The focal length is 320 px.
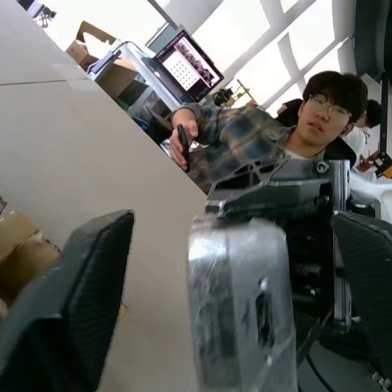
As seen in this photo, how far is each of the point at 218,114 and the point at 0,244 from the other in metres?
0.998

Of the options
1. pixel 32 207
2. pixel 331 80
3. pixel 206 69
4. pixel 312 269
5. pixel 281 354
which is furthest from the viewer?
pixel 206 69

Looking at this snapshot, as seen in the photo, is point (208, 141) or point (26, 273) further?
point (208, 141)

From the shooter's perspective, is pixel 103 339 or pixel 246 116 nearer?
pixel 103 339

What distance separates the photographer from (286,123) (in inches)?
43.41

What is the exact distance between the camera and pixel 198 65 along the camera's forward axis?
4.901 feet

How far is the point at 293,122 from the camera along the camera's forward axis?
109.9 centimetres

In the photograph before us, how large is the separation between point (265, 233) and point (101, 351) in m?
0.051

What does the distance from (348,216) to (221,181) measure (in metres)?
0.044

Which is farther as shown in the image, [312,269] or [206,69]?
[206,69]

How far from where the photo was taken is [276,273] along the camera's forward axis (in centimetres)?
8.9

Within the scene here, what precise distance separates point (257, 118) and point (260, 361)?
99.0cm

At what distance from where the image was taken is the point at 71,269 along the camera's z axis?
6.5 centimetres

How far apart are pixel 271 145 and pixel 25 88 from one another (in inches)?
28.80

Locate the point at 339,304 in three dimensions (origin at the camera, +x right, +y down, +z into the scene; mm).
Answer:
(58, 44, 129)

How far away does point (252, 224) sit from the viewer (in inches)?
3.71

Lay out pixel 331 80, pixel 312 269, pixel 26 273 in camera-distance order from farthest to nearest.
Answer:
1. pixel 331 80
2. pixel 26 273
3. pixel 312 269

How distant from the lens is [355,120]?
91.9cm

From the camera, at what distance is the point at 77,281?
62 mm

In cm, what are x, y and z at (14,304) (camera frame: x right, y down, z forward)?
(-3.4, 2.0, 6.0)

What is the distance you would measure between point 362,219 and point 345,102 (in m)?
0.932

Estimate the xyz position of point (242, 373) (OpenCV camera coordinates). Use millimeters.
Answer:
(12, 46, 82)

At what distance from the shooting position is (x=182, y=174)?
2.166ft
